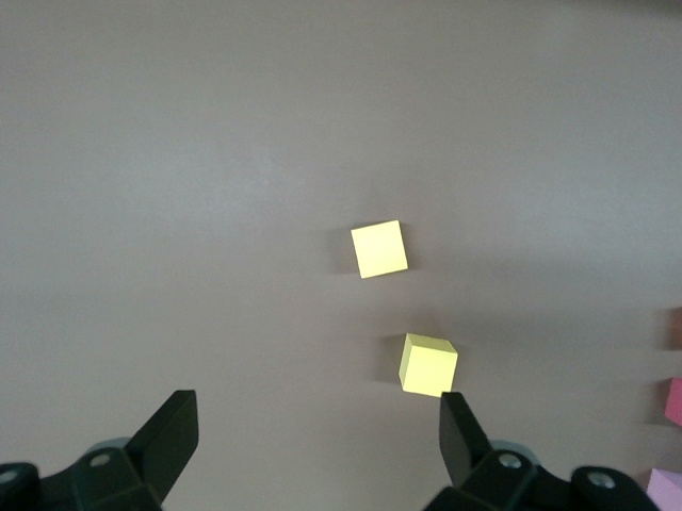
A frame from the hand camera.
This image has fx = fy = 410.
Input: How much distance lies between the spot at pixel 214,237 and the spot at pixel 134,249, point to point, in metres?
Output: 0.117 m
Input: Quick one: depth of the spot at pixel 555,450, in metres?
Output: 0.606 m
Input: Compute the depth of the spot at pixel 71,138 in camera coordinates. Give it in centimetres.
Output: 57.3 cm
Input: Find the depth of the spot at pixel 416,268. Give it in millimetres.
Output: 584 mm
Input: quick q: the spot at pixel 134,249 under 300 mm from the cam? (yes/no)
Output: no
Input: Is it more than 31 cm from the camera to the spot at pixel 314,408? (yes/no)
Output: yes
